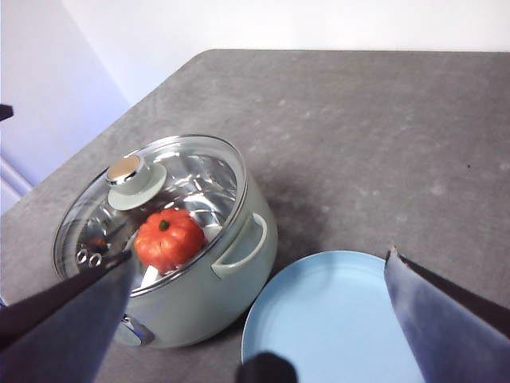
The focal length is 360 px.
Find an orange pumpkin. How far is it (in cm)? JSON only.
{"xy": [168, 240], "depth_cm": 41.5}
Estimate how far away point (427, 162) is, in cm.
50.5
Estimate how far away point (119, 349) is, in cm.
45.8
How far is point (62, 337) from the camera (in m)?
0.087
